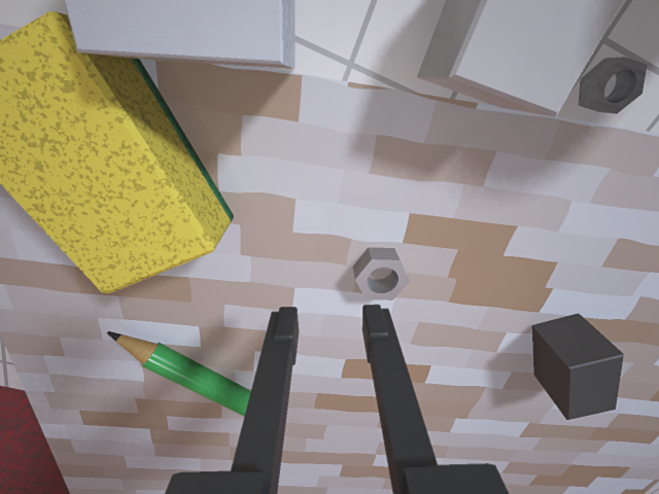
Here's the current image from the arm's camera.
Who is nearer to the camera, the sponge near x=101, y=159 or the nut near x=384, y=284?
a) the sponge
b) the nut
Answer: a
distance camera the marker near x=185, y=373
a) 0.69 meters
b) 0.11 meters
c) 0.20 meters
d) 0.37 meters
Answer: c
How do pixel x=534, y=209 and the block near x=516, y=49 compare, which is closer to the camera?
a) the block near x=516, y=49
b) pixel x=534, y=209
Answer: a
